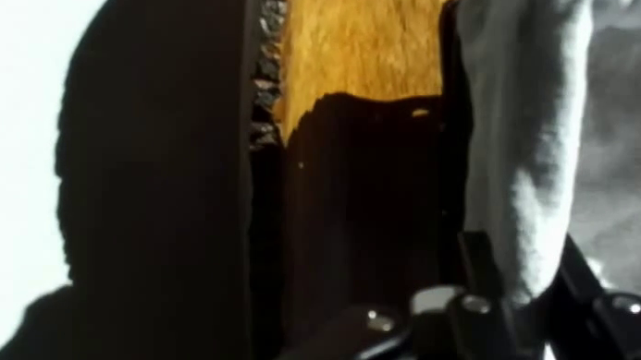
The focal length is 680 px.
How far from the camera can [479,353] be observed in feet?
0.335

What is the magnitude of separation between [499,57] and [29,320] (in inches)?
7.97

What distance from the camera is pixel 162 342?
0.275m

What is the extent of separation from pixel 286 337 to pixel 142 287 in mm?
70

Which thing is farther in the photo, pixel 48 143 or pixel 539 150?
pixel 48 143

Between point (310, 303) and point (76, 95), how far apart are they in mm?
108

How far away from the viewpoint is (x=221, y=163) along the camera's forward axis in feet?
0.847

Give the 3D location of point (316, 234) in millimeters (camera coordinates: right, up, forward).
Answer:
(-1, -20, 247)

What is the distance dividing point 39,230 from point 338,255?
107 millimetres

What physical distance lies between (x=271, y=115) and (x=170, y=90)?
0.065m

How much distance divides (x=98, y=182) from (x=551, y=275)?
0.169 m

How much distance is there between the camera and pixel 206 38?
0.800ft

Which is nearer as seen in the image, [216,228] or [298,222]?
[298,222]

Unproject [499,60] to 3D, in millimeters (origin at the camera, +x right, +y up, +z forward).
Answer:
(38, 25, 141)

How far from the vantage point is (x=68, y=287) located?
26.0cm

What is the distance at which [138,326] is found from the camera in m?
0.271

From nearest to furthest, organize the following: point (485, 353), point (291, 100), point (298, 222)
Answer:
1. point (485, 353)
2. point (291, 100)
3. point (298, 222)

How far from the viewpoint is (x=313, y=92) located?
0.222 m

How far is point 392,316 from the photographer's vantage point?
0.121m

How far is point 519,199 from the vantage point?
5.49 inches

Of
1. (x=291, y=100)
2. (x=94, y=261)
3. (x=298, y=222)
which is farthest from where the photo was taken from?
(x=94, y=261)

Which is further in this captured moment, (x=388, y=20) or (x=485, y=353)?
(x=388, y=20)

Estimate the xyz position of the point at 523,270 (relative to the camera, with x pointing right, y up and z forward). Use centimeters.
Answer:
(4.3, -1.9, 14.1)
